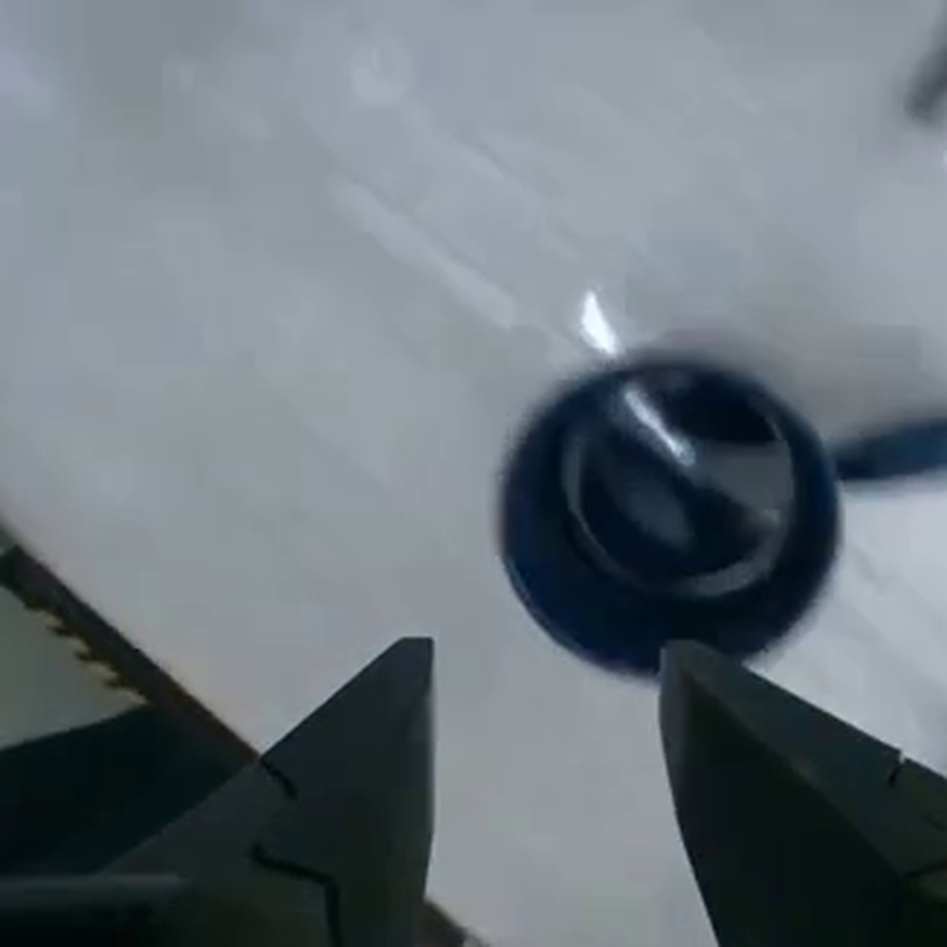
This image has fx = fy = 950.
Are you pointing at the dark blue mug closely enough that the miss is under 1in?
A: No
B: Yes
A
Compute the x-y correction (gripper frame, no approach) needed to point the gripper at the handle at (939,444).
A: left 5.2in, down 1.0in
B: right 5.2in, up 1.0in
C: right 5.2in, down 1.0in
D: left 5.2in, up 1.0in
C
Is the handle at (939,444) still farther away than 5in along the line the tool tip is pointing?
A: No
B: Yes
B
